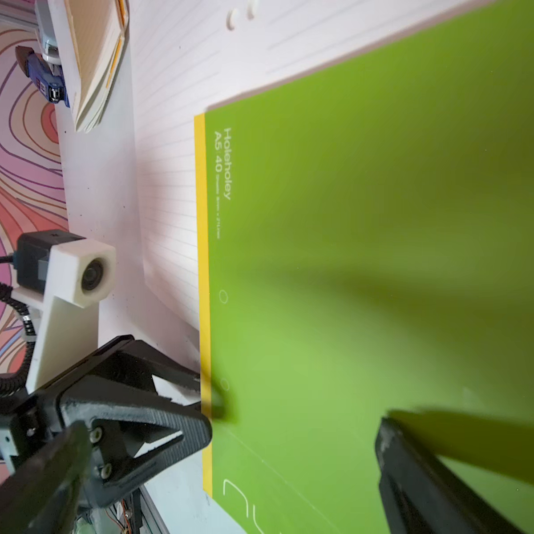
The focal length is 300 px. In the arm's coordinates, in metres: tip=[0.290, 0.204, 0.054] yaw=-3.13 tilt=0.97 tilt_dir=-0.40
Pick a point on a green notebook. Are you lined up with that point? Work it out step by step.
Green notebook: at (439, 195)
Going straight down, the gripper lands at: (320, 395)
Offset right in the image ≈ 0.038 m
Offset up in the image ≈ 0.071 m
Image right, in the arm's axes = (cos(yaw), sin(yaw)) = (cos(-3.13), sin(-3.13)) = (-1.000, -0.012)
Image up, in the arm's axes = (-sin(yaw), cos(yaw)) = (0.012, -1.000)
Move = offset right * image right + offset up * image up = 0.038 * (-1.000, -0.012) + 0.071 * (0.012, -1.000) = (-0.037, -0.071) m
New position = tip + move = (0.290, 0.204) + (-0.037, -0.071) = (0.253, 0.133) m
Distance to move = sqrt((-0.037)^2 + (-0.071)^2) = 0.080 m
Lined up (within 0.02 m)? 0.080 >= 0.02, so no
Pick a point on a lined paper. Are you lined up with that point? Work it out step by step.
Lined paper: at (199, 63)
Going straight down, the gripper lands at: (320, 395)
Offset right in the image ≈ -0.084 m
Offset up in the image ≈ 0.145 m
Image right, in the arm's axes = (cos(yaw), sin(yaw)) = (cos(-3.13), sin(-3.13)) = (-1.000, -0.012)
Image up, in the arm's axes = (-sin(yaw), cos(yaw)) = (0.012, -1.000)
Move = offset right * image right + offset up * image up = -0.084 * (-1.000, -0.012) + 0.145 * (0.012, -1.000) = (0.086, -0.144) m
New position = tip + move = (0.290, 0.204) + (0.086, -0.144) = (0.376, 0.060) m
Distance to move = sqrt(0.086^2 + (-0.144)^2) = 0.168 m
Lined up (within 0.02 m)? 0.168 >= 0.02, so no
